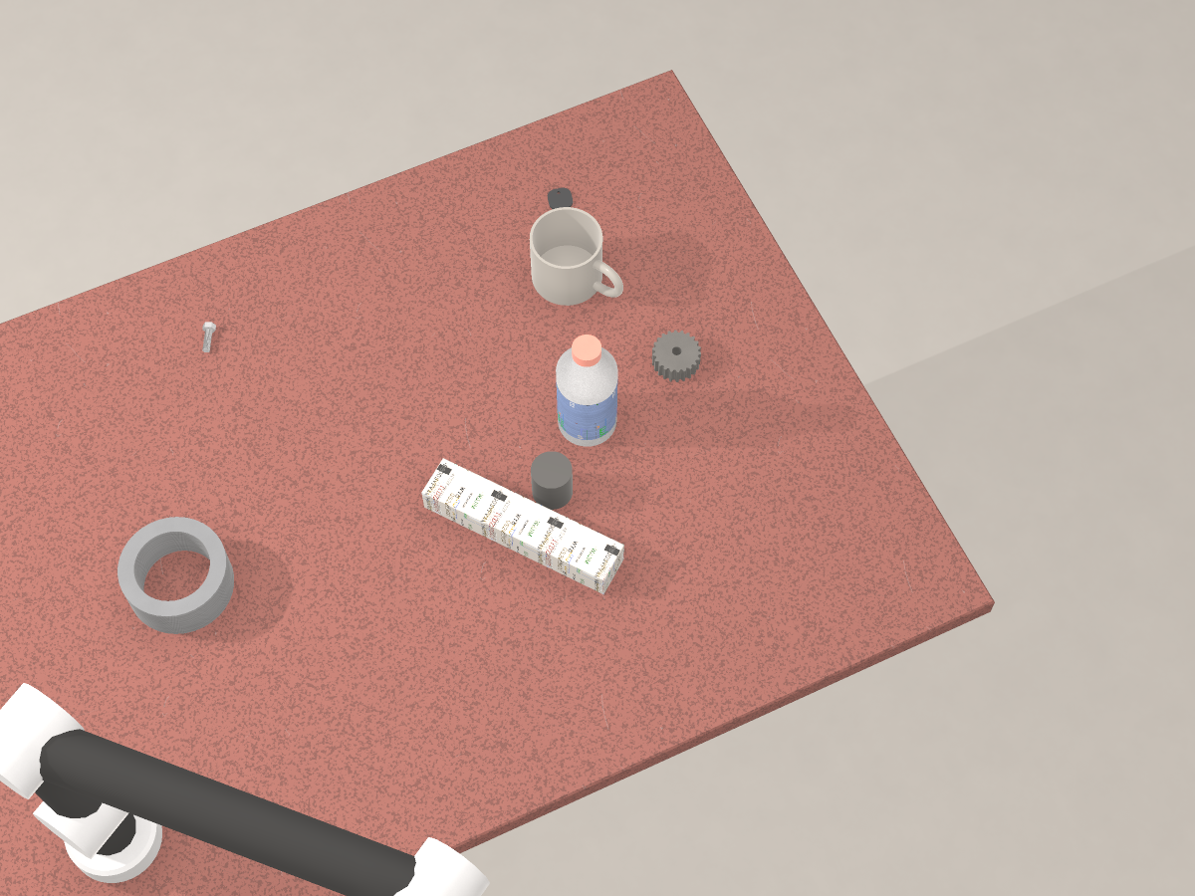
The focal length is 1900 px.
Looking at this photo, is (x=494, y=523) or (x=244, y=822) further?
(x=494, y=523)

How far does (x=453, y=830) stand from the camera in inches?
72.06

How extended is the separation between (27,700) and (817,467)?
0.845 m

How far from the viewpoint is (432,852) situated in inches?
62.69

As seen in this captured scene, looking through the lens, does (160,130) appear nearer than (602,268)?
No

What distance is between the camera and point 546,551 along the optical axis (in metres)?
1.922

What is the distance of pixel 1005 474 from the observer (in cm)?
274.8

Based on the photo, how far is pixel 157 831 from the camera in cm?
180.5

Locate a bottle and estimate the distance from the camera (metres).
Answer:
(587, 392), 1.918 metres

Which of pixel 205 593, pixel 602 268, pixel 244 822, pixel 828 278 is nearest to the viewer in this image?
pixel 244 822

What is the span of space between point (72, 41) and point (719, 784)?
5.294 ft

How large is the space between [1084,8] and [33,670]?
2072 mm

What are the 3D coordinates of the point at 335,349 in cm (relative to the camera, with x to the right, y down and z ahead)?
(-28.6, -10.7, 207.1)

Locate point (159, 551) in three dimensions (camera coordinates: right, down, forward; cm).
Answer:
(-44.9, 10.6, 194.6)

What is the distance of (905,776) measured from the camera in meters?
2.545

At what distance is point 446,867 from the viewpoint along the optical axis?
158.2cm

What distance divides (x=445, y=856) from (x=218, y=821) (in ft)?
0.627

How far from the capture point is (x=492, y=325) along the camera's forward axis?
2086 mm

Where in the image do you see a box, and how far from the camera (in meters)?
(523,526), 1.935 meters
